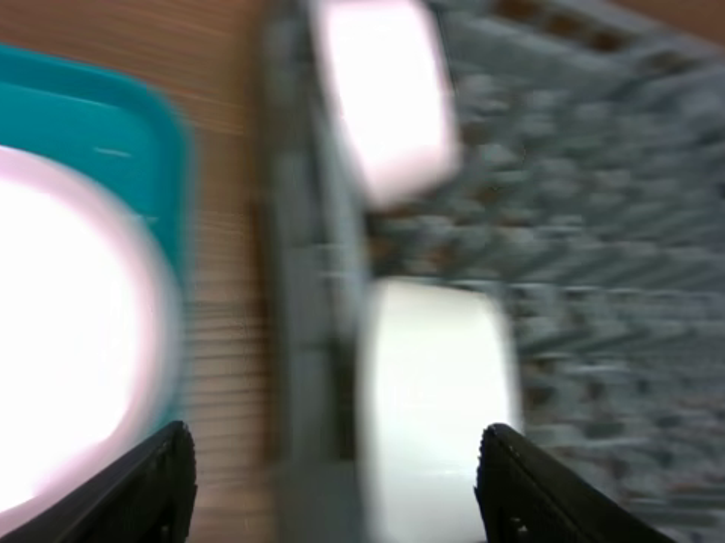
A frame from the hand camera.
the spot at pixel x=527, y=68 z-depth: 428 mm
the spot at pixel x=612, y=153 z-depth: 455 mm
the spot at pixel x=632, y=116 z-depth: 485 mm
